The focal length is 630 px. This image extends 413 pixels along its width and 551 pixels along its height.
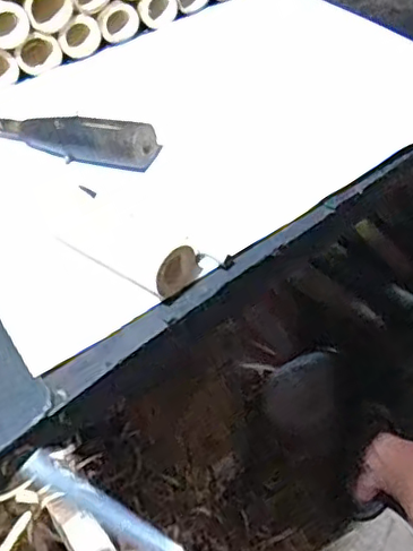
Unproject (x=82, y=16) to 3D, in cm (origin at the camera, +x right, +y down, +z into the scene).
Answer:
(-17.4, -35.9, 86.0)

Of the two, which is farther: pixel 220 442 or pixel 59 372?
pixel 220 442

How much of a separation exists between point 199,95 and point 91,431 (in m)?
0.486

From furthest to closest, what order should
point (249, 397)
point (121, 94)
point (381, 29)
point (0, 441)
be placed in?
point (249, 397), point (121, 94), point (381, 29), point (0, 441)

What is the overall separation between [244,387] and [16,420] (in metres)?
0.621

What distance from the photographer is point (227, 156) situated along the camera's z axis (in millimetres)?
932

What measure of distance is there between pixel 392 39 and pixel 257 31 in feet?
0.691

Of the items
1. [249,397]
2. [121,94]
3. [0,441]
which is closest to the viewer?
[0,441]

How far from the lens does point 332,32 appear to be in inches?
33.77

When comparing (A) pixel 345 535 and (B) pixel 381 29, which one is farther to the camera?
(A) pixel 345 535

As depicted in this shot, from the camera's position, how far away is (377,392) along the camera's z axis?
1144 millimetres

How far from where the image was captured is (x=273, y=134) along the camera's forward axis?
906 millimetres

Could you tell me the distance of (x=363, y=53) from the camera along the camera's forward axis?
827mm

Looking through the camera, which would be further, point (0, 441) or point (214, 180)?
point (214, 180)

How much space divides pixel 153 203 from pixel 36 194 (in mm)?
164

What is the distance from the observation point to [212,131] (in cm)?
92.9

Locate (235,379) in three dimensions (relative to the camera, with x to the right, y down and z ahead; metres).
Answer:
(0.051, 0.167, 1.075)

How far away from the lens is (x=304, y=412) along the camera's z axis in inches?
44.12

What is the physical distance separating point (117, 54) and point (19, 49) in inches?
5.62

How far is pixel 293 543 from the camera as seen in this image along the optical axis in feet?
3.220

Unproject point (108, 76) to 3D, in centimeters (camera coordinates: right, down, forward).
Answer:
(-14.5, -29.3, 91.8)

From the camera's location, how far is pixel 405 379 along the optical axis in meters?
1.146

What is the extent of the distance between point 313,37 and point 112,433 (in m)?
0.610
